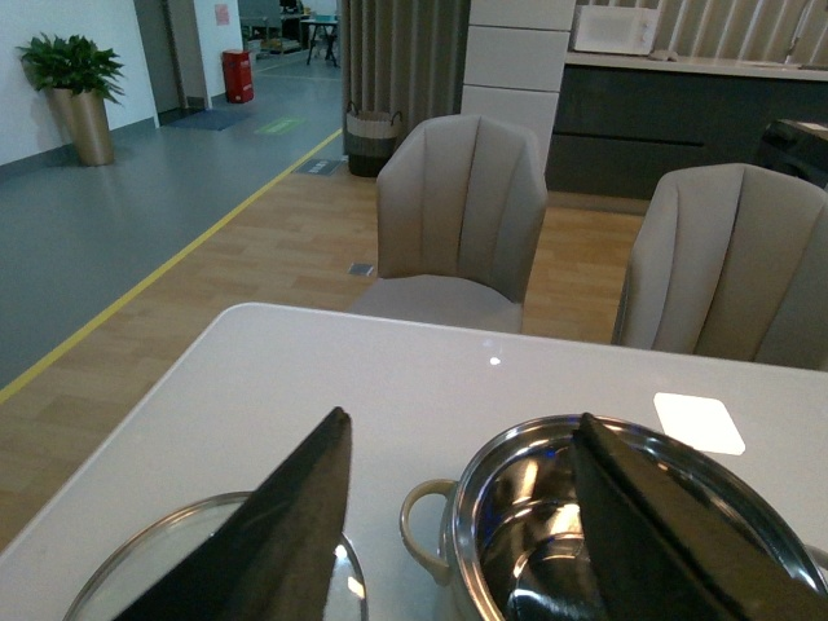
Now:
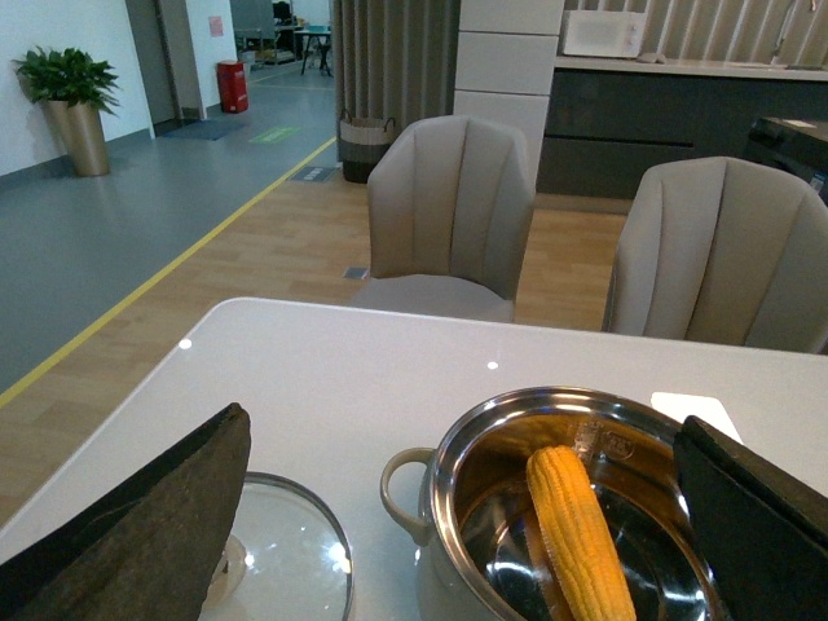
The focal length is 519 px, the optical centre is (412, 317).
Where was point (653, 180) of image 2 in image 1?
[669, 187]
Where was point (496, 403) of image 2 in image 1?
[518, 431]
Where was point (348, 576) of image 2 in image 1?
[362, 602]
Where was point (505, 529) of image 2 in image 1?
[524, 561]
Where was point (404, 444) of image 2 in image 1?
[418, 466]
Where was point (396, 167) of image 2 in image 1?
[405, 166]
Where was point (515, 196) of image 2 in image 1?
[526, 198]
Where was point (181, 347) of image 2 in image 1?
[193, 351]
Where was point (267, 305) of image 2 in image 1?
[276, 311]
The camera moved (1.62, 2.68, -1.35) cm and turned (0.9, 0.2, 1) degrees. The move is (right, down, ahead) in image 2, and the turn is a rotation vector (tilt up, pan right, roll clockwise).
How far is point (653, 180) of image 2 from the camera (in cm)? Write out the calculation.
Match in image 1: (669, 187)
Lens distortion: small
Without the rotation = (669, 187) rotated by (-0.9, -0.2, -1) degrees = (664, 191)
Disparity in x = 664 − 653 = 11 px
Pixels from centre = 664 − 412 = 252 px
Depth = (focal length × move right − pixels from centre × move ahead) ÷ disparity = (519 × 1.62 − 252 × (-1.35)) ÷ 11 = (840.78 − (-340.2)) ÷ 11 = 1180.98 ÷ 11 = 107.4 cm
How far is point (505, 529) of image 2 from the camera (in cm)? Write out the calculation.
Match in image 1: (524, 561)
Lens distortion: small
Without the rotation = (524, 561) rotated by (-0.9, -0.2, -1) degrees = (527, 569)
Disparity in y = 569 − 529 = 40 px
Pixels from centre = 569 − 317 = 252 px
Depth = (focal length × move down − pixels from centre × move ahead) ÷ disparity = (519 × 2.68 − 252 × (-1.35)) ÷ 40 = (1390.92 − (-340.2)) ÷ 40 = 1731.12 ÷ 40 = 43.3 cm
